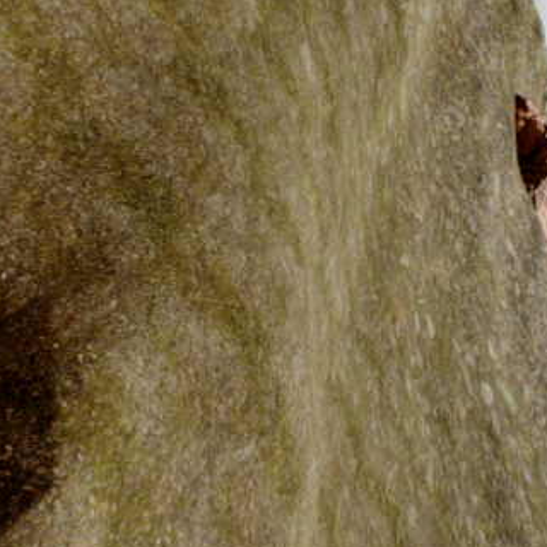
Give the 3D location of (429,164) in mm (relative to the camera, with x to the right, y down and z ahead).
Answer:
(9072, -6317, 31042)

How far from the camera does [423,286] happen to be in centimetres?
2620

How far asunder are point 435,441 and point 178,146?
17.4m

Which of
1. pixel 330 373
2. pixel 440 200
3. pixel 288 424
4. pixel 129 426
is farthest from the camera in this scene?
pixel 440 200

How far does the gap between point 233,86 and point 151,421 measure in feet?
25.5

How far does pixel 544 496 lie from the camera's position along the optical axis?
28.9 metres

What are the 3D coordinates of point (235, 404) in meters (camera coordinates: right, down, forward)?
(-0.66, 2.28, 9.79)

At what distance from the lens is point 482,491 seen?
79.7ft

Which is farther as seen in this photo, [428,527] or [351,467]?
[428,527]

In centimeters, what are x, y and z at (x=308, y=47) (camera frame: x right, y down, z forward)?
(109, -693, 1627)

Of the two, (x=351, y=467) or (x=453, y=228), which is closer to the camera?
(x=351, y=467)

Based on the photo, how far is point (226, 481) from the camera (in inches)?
379

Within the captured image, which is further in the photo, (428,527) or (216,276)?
(428,527)

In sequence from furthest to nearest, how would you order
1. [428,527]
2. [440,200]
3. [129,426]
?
[440,200]
[428,527]
[129,426]

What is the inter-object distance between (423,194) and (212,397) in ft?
73.8

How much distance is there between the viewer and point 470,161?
119ft

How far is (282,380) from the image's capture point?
433 inches

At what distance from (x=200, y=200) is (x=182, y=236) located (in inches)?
38.6

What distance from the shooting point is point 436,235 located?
2935 cm

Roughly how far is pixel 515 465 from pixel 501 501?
3143mm

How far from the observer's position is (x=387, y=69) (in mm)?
23388

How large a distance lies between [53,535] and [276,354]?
5.12 meters

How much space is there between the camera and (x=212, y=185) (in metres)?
10.9
